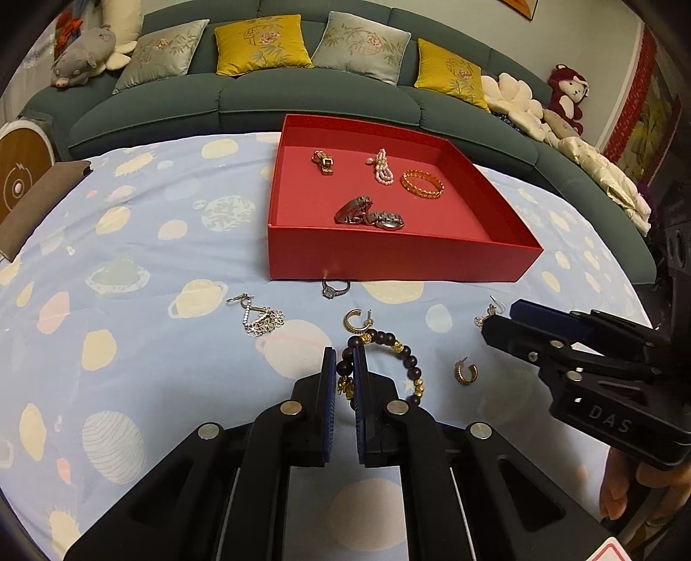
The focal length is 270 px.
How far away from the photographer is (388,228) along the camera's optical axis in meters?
0.243

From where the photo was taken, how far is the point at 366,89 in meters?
0.760

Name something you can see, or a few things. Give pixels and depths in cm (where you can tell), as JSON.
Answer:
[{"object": "silver watch", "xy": [372, 216], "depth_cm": 24.0}, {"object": "green sofa", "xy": [302, 95], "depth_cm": 68.6}, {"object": "silver dangle earring", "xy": [259, 317], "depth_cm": 16.6}, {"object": "ring", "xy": [335, 288]}, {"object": "dark beaded bracelet", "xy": [406, 360]}, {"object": "red tray", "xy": [389, 259], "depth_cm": 18.6}]

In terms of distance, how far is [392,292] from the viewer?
200 millimetres

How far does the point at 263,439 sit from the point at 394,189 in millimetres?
293

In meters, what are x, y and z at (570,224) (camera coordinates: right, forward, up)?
(0.478, 0.412, 0.141)

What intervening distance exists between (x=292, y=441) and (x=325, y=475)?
0.073m

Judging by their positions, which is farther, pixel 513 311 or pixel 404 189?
pixel 404 189

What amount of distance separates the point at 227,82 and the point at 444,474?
108.7 centimetres

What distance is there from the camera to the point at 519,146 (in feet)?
2.978

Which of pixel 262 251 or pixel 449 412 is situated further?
pixel 262 251

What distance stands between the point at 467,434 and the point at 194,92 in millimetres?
1033

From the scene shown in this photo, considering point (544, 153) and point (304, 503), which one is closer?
point (304, 503)

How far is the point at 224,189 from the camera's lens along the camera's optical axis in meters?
0.242

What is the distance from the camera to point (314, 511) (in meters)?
0.102

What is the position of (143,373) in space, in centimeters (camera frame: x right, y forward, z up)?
(-12.5, 12.3, -5.1)

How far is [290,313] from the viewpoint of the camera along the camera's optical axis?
6.83 inches

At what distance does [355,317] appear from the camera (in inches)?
7.11
